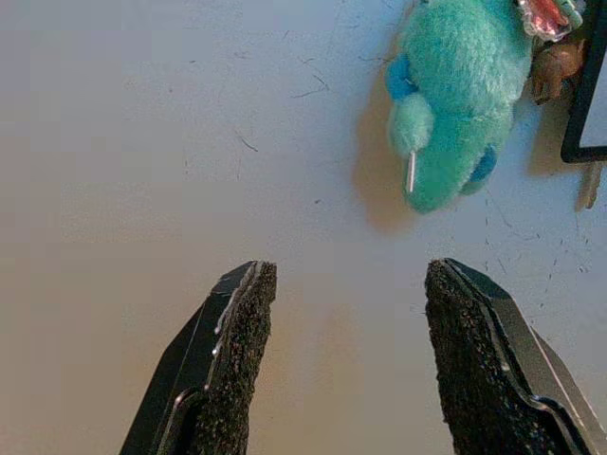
Seen from the camera, which is farther off, the surface at <158, 376> or the surface at <455, 230>?
Answer: The surface at <455, 230>.
If I'm looking through this camera, how far away is the surface at <486, 92>, in inches?
Answer: Roughly 5.1 inches.
How far is it from the surface at <455, 230> over to the surface at <577, 38>, in inches?
Answer: Roughly 3.4 inches.
Based on this photo, what's the distance between the surface at <158, 376> and the surface at <432, 106>, in inches?
Answer: Roughly 4.7 inches.
